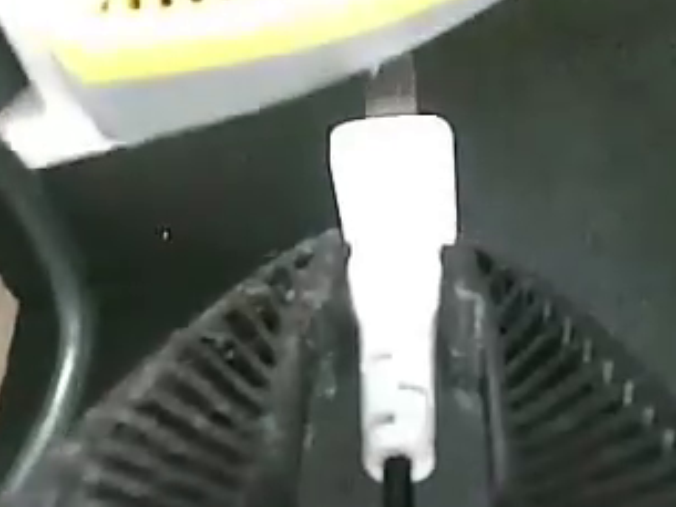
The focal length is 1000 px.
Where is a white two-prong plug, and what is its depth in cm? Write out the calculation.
Location: (393, 202)
Edge pixels: (390, 115), (408, 456)
Apparent size = √((408 − 390)² + (456 − 115)²) = 341 px
Real size ≈ 4.3 cm
Distance = focal length × real size ÷ apparent size = 1000 × 4.3 ÷ 341 = 12.6 cm
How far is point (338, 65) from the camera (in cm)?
11.4
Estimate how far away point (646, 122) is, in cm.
23.5
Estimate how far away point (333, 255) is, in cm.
12.7
